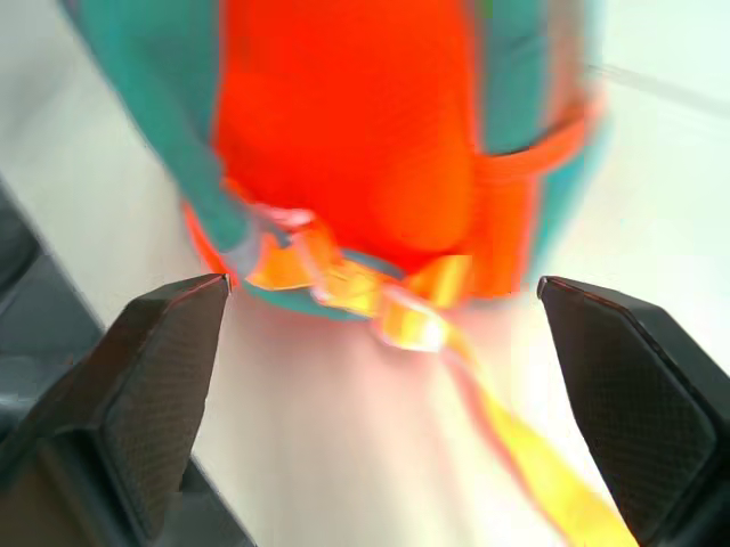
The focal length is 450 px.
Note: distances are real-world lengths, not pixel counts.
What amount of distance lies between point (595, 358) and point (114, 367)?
7.9 cm

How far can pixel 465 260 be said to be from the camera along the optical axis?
0.19m

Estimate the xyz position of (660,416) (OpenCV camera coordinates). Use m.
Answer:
(0.043, 0.021, 0.063)

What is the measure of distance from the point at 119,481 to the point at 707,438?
76mm

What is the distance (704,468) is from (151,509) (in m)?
0.08

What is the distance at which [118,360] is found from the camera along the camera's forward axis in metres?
0.06

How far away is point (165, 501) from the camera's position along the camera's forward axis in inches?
2.84

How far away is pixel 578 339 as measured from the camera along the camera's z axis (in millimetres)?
87

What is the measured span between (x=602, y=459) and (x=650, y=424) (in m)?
0.02

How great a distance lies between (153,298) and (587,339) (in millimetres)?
79

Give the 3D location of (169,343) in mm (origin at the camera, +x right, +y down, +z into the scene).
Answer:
(-30, 11, 71)

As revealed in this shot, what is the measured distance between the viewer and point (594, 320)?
0.08 m

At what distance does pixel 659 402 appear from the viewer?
0.06 metres

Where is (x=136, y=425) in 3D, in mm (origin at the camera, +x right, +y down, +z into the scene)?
(-31, 21, 61)

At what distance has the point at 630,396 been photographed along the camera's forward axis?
2.75 inches

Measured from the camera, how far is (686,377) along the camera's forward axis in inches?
2.37

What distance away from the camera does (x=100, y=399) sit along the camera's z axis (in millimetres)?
57
